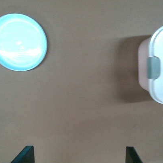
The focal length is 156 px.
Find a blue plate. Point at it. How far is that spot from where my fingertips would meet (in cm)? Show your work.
Where the fingertips would meet: at (79, 155), depth ≈ 16.4 cm
Blue plate: at (18, 42), depth ≈ 53.1 cm
Forward = object depth - fingertip depth = 53.1 - 16.4 = 36.7 cm
Right of the fingertips ≈ -23.5 cm
Down from the fingertips ≈ -24.8 cm
Distance = √(forward² + right² + down²) = √(36.7² + (-23.5)² + (-24.8)²) = 50.1 cm
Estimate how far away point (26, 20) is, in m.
0.516
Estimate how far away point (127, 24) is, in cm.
56.8
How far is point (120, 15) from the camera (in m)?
0.558
